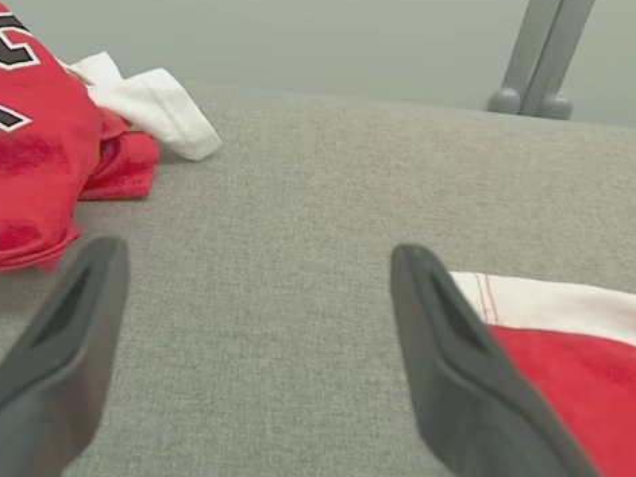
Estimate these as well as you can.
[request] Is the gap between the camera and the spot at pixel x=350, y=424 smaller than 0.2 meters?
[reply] No
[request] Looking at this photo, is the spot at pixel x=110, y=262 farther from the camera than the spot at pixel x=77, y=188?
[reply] No
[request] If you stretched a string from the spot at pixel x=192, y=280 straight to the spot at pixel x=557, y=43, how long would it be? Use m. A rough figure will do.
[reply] 0.72 meters
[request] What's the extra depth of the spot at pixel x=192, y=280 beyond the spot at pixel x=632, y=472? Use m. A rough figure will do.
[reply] 0.06 meters
